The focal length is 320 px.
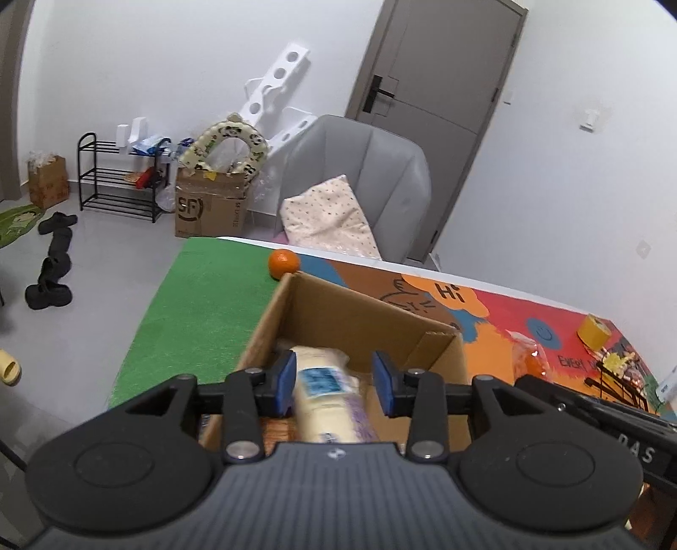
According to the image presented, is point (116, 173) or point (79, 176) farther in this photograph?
point (116, 173)

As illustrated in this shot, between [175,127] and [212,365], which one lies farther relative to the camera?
[175,127]

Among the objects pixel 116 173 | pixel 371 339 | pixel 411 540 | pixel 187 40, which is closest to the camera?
pixel 411 540

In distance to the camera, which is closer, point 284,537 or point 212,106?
point 284,537

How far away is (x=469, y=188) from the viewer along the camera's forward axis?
1.867 m

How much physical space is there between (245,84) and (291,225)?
3.512 ft

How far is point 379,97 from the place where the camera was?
1.600 m

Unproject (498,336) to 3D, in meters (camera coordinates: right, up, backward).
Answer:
(0.266, -0.088, -0.463)

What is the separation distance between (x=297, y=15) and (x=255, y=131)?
30.88 inches

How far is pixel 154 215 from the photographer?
1.684 metres

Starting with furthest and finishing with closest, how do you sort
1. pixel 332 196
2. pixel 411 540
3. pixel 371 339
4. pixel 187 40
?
1. pixel 187 40
2. pixel 332 196
3. pixel 371 339
4. pixel 411 540

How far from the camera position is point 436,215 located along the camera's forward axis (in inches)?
82.13

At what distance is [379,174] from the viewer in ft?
3.289

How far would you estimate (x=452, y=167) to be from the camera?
1883 mm

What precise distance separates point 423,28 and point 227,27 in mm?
1122

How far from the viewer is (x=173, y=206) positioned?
176.3 cm

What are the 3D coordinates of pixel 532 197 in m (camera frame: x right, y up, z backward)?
(0.963, 0.416, -1.291)

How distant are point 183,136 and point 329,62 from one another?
96.9 cm

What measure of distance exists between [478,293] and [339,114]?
1504 mm

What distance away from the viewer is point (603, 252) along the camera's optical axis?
0.858m

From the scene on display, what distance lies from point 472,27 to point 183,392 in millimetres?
2197

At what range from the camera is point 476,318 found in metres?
0.486

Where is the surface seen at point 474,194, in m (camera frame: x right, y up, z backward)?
(0.876, 0.552, -1.796)
